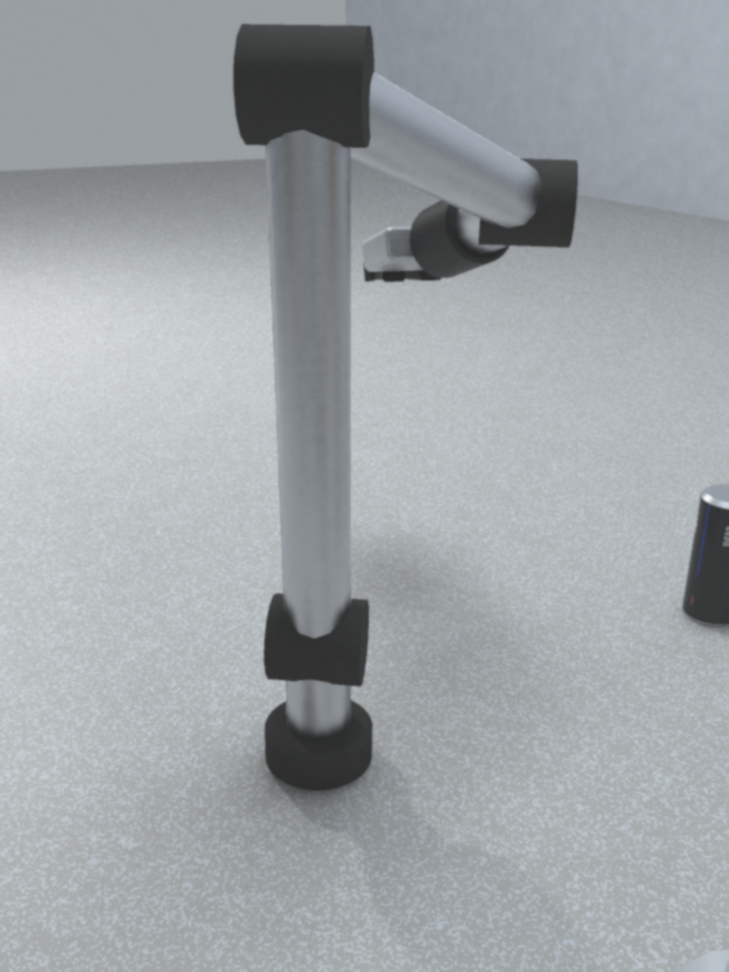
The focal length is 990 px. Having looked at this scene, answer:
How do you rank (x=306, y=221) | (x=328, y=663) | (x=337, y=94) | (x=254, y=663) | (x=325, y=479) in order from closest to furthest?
(x=337, y=94)
(x=306, y=221)
(x=325, y=479)
(x=328, y=663)
(x=254, y=663)

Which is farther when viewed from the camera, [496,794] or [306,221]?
[496,794]

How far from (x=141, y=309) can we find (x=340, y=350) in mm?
1596

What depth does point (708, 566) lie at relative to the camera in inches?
37.57

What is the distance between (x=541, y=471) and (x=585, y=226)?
2.114 meters

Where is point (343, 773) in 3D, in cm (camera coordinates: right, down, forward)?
(-1.6, 21.7, 74.9)

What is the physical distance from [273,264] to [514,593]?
54.2cm

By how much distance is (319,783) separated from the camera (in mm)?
747

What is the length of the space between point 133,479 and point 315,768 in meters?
0.647

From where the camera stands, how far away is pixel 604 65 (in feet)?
12.106

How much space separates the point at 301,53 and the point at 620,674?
1.996ft

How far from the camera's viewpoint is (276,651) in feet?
2.353

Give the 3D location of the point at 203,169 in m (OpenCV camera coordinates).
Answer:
(-0.739, -1.453, 4.560)

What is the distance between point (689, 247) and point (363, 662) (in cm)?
250.5

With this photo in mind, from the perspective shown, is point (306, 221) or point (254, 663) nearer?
point (306, 221)

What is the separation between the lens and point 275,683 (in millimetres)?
881

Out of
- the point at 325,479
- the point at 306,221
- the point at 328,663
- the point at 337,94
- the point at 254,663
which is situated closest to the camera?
the point at 337,94

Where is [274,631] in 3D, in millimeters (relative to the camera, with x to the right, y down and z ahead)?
(-65, 105, 718)

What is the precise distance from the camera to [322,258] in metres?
0.586

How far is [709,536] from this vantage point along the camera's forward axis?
3.099ft

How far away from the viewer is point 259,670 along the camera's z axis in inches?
35.41

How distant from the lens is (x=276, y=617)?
72.2 cm
